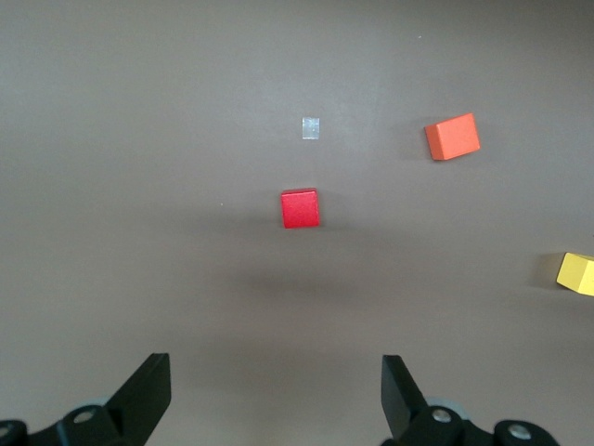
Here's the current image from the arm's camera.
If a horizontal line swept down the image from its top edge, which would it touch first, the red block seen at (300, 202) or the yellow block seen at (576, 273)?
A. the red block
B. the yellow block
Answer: A
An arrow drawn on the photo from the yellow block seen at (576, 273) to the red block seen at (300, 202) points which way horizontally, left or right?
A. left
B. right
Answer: A
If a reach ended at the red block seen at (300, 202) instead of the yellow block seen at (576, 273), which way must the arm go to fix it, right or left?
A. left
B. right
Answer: B
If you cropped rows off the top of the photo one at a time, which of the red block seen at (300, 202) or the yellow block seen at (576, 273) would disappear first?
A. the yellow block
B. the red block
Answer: B
